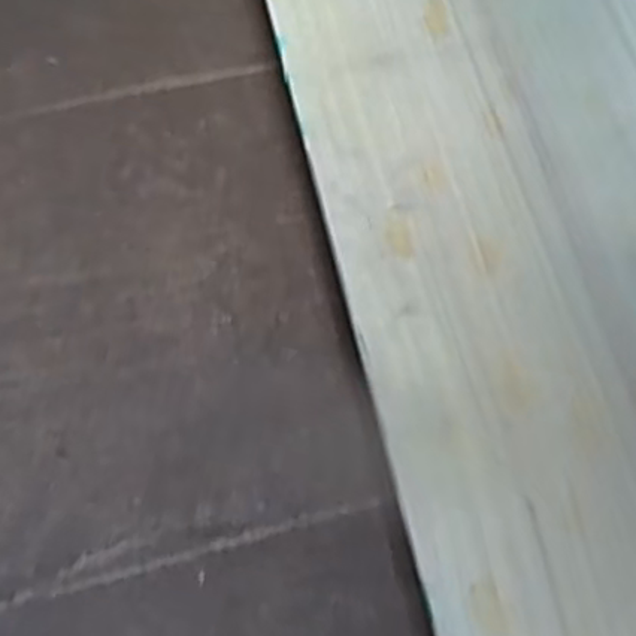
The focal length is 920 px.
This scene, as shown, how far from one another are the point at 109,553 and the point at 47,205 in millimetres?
168

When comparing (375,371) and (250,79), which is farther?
(250,79)

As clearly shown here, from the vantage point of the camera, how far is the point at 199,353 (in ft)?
1.387

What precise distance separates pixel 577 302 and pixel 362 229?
102mm

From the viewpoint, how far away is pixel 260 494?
1.315 ft

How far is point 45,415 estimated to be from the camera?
0.417m

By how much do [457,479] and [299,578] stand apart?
7.5cm

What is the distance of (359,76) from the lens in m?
0.457

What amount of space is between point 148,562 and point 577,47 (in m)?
0.316

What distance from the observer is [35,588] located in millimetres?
391

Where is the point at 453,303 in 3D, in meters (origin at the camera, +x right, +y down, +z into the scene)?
(0.060, -0.007, 0.409)

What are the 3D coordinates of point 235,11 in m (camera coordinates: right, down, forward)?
(-0.046, -0.169, 0.499)

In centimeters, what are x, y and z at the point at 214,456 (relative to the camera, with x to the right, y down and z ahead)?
(-4.3, 5.8, 40.7)

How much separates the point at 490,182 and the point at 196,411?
17.0 cm

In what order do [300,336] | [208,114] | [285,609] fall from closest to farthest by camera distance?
[285,609]
[300,336]
[208,114]

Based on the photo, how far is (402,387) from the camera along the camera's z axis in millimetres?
394

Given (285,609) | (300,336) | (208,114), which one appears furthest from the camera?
(208,114)

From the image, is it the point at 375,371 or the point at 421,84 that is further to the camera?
the point at 421,84

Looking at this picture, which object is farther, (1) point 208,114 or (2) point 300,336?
(1) point 208,114

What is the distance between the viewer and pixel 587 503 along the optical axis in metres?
0.376

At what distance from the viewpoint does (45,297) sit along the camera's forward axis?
438mm

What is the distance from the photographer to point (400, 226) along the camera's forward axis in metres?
0.424

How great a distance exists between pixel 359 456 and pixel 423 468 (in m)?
0.033
